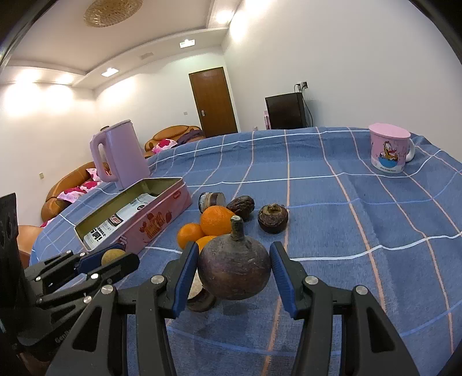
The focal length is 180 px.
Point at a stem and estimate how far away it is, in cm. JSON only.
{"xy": [238, 235], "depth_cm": 10.6}
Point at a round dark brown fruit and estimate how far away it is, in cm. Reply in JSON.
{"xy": [233, 264], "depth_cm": 9.6}
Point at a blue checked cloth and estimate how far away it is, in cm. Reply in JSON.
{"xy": [377, 248], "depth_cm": 12.5}
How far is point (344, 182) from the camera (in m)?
0.245
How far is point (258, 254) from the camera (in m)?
0.104
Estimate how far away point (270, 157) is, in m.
0.415
